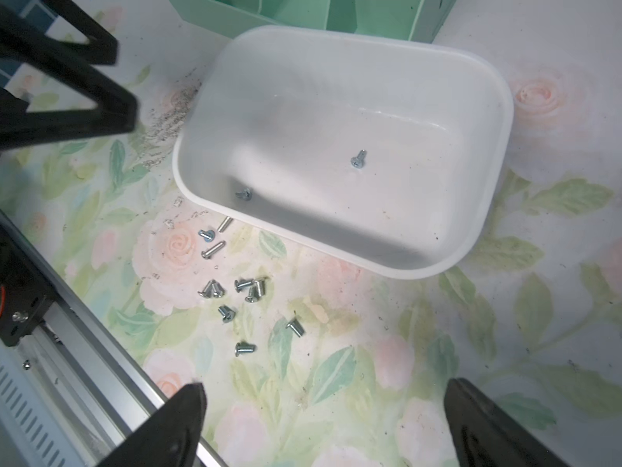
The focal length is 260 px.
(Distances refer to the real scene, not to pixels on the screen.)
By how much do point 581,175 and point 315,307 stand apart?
245 millimetres

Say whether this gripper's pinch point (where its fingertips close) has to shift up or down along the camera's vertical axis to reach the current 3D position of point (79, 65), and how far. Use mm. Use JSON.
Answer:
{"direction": "up", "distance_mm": 114}

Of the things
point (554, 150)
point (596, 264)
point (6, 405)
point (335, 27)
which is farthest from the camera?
point (6, 405)

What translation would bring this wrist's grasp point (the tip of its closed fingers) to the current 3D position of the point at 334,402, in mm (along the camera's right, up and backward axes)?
(18, -79, -122)

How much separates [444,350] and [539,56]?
0.877 ft

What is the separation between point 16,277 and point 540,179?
556 millimetres

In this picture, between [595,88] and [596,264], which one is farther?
[595,88]

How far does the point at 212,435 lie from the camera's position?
233 millimetres

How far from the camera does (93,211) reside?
327 mm

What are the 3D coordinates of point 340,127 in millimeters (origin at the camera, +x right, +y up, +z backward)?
(31, 101, -273)

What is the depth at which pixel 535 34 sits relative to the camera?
0.822 feet

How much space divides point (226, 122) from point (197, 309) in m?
0.183

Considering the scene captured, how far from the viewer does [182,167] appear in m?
0.229

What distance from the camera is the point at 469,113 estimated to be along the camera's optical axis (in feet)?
0.711

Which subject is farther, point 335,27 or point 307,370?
point 335,27

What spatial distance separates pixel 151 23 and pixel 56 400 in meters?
0.455

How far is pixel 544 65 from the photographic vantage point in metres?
0.241

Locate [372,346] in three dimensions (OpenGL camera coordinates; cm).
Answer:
(5.2, -8.9, -21.9)

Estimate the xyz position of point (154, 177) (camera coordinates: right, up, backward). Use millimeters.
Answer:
(-186, 62, -318)

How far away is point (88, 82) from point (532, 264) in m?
0.295

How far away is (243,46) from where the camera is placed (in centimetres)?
24.6

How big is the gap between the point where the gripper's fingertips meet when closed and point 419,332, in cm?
14.9

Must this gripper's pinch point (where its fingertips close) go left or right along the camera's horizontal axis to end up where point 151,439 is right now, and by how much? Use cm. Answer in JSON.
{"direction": "left", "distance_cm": 4.4}

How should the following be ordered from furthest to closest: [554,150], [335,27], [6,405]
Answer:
[6,405] > [335,27] > [554,150]

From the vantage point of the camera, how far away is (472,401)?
0.077 meters

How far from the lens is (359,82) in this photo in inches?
9.78

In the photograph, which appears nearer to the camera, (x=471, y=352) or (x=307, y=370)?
(x=471, y=352)
